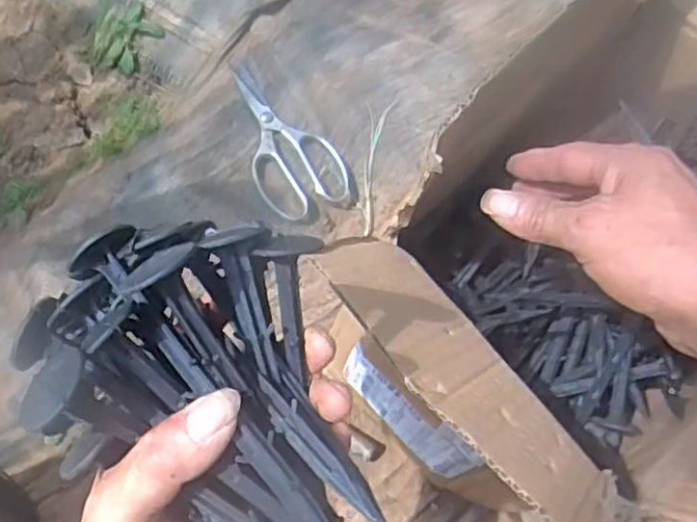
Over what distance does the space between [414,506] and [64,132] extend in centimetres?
56.8

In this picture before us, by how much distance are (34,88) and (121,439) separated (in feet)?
2.381

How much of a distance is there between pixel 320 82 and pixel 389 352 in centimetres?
50.8

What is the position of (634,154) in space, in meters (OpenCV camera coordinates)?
(0.134, -0.050, 0.357)

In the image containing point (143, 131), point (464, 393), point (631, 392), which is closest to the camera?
point (464, 393)

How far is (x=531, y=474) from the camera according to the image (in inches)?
14.01

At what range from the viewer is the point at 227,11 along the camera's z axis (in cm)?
82.5

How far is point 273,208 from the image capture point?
745 mm

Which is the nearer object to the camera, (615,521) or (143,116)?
(615,521)

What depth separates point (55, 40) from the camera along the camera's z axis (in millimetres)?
879

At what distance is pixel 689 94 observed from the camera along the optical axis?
0.579m

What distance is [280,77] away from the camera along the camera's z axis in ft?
2.629

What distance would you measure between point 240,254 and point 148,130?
543 millimetres

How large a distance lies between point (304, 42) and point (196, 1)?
15.7cm

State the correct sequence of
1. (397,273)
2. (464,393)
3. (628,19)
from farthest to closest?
1. (628,19)
2. (397,273)
3. (464,393)

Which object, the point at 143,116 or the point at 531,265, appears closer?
the point at 531,265

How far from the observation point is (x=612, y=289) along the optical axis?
34.1 centimetres

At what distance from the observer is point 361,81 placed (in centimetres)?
81.8

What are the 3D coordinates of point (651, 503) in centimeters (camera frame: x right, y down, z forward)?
(17.2, 14.0, 42.2)

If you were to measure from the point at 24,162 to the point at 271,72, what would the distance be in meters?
0.302

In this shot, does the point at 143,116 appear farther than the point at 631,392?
Yes

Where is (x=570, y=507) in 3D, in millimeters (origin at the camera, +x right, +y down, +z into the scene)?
(107, 122, 355)

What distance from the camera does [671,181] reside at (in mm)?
341
